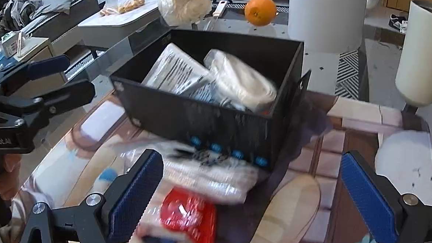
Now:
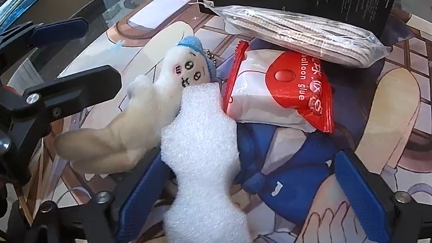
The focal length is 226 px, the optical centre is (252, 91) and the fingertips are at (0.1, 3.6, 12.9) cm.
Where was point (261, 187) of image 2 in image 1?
out of view
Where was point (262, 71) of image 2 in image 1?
[160, 202]
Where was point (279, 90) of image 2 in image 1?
[169, 221]
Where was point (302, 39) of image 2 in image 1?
[183, 181]
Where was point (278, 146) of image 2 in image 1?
out of view
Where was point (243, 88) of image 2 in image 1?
[146, 216]
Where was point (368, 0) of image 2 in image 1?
[249, 131]
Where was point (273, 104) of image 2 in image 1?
[165, 230]
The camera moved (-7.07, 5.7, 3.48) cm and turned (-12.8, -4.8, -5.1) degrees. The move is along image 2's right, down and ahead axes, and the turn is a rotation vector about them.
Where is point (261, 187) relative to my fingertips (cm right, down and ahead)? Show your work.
Same point in image 1: out of view, so can't triangulate
Depth ≈ 11.3 cm
Right of the camera ≈ 0.5 cm
Down from the camera ≈ 5.1 cm
From the fingertips = (right, down, depth) − fingertips = (0.5, 5.1, 11.3) − (0.1, 3.6, 12.9) = (0.4, 1.5, -1.6) cm
If I closed now, would that point be between the fingertips? yes
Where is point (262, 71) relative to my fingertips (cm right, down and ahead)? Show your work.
Same point in image 1: (160, 202)
Lens distortion: too large to triangulate
Depth ≈ 13.4 cm
Right of the camera = (x − centre x) × depth ÷ focal length = (262 − 252) × 13.4 ÷ 226 = 0.6 cm
Down from the camera = (y − centre y) × depth ÷ focal length = (71 − 91) × 13.4 ÷ 226 = -1.2 cm
From the fingertips = (right, down, depth) − fingertips = (0.6, -1.2, 13.4) − (0.1, 3.6, 12.9) = (0.5, -4.8, 0.5) cm
If I closed now, would that point be between the fingertips? no
